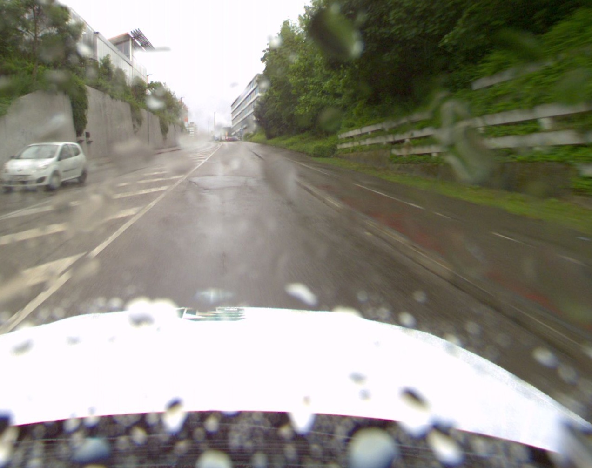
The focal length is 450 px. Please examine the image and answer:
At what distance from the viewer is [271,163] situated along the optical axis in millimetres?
23619

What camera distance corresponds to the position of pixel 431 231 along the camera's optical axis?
23.0 ft

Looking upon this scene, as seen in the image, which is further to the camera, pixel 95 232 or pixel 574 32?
pixel 574 32

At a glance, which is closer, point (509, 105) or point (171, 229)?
point (171, 229)

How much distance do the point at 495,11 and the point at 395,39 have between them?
281 centimetres

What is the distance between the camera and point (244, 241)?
6.71 m

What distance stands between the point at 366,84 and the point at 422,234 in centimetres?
1783

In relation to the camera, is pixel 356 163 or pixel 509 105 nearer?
pixel 509 105

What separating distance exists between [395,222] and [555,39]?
6322 mm

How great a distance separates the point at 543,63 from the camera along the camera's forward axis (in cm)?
1039

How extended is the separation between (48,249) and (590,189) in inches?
351

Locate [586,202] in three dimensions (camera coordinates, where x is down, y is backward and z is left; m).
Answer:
(-0.64, -8.94, -4.77)

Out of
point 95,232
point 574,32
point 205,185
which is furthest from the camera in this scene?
point 205,185

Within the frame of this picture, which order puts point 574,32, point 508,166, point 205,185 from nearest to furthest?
1. point 574,32
2. point 508,166
3. point 205,185

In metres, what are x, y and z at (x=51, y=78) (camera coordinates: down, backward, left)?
(-9.15, -24.38, 15.02)

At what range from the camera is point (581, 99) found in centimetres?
933

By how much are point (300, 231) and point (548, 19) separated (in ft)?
28.6

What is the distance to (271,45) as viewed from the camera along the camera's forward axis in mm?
50393

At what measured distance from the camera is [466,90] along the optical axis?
14.0m

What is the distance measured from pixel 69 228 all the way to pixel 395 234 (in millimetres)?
5065

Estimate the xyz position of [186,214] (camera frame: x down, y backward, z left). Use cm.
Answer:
(-34, -869, 217)

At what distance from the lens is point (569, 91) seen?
9492mm

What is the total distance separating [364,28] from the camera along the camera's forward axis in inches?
591
